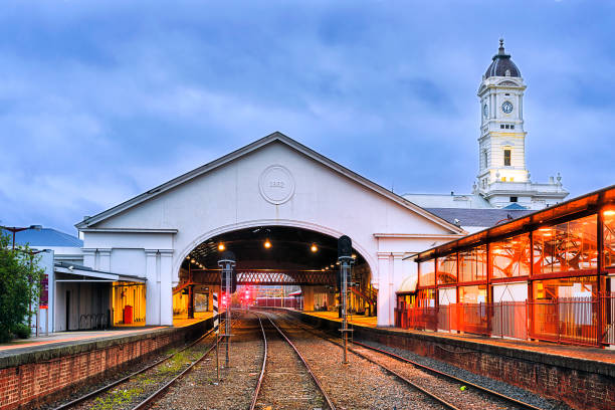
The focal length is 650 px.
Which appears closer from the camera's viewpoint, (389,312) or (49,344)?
(49,344)

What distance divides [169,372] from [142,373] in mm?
746

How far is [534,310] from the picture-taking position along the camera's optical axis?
1733 centimetres

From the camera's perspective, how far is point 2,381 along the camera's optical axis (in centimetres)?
1045

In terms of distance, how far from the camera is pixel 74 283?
26047 millimetres

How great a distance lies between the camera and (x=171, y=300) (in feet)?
97.0

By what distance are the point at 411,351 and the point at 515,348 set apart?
9.34 meters

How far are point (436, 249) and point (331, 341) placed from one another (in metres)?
7.99

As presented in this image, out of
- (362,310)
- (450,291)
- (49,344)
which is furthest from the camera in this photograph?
(362,310)

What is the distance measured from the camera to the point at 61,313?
963 inches

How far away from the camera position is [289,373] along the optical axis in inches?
676

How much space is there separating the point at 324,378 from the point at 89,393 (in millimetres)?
5634

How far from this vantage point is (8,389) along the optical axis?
10.7 meters

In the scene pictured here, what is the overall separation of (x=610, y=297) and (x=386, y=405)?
5.60 m

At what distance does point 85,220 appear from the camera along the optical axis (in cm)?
2938

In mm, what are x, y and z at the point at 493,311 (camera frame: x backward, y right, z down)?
(-19703, 5626, 3200)

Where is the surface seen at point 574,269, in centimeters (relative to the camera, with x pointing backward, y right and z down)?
(-1603, 655, 159)

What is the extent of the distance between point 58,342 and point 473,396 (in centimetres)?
1037

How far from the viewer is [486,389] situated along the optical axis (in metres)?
12.8

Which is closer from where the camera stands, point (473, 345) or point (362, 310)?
point (473, 345)

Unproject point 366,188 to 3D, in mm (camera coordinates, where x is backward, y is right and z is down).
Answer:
(-31484, 2835, -800)

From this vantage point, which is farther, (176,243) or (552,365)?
(176,243)

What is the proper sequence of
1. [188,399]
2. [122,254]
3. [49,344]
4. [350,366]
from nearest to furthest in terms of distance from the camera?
1. [188,399]
2. [49,344]
3. [350,366]
4. [122,254]
